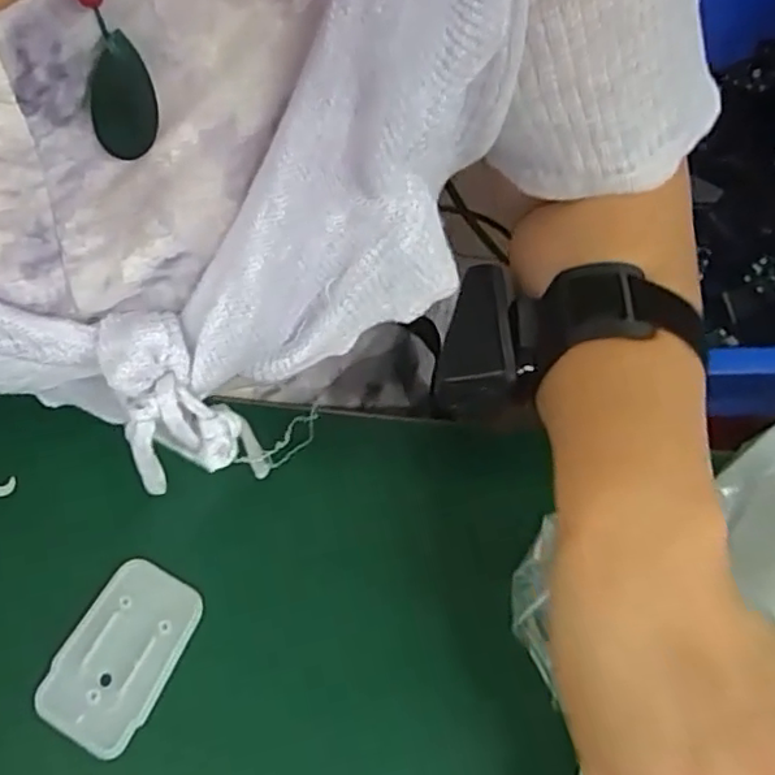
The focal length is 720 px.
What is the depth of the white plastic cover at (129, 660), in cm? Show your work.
Edges: (176, 577), (67, 739)
Real size ≈ 8.2 cm
Size in the image = √((176 − 67)² + (739 − 577)²) = 195 px
Depth = focal length × real size / size in the image = 720 × 8.2 / 195 = 30.3 cm
